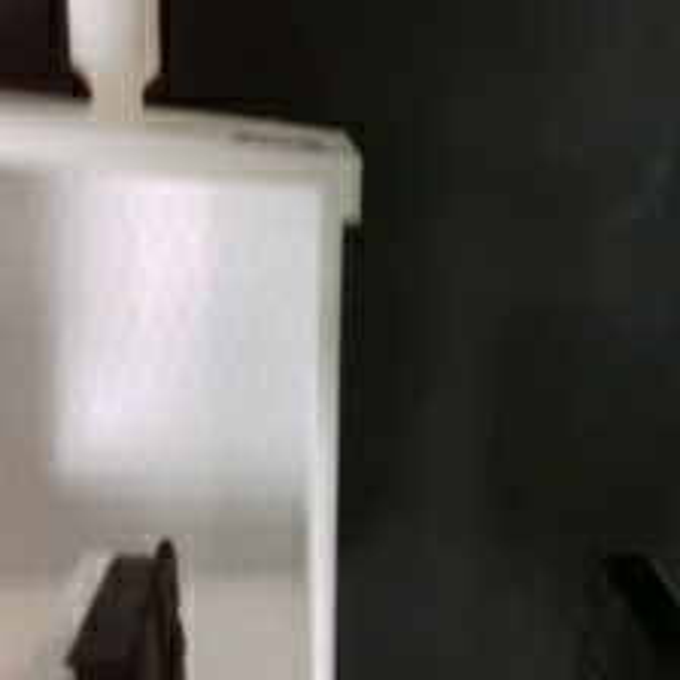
> How much distance separates the camera from pixel (465, 332) in centimetres?
15.1
> What's the straight distance from pixel (147, 341) over to pixel (426, 323) in centimetres?
8.4
> Estimate the camera's range to pixel (147, 341). (Unit: centimetres)
14.1
> How far away does pixel (632, 377) sit from the point where this was shot in centimetres?
16.0
> Now find how far pixel (632, 377) is from pixel (135, 198). (Unit: centimetres)
16.0
> How far from pixel (581, 138) is pixel (465, 332) in centimetres?
4.8
> Depth estimate for pixel (426, 323), please. (Unit: centimetres)
15.0
> Estimate the distance from the camera to pixel (581, 138). (Unit: centimetres)
14.7
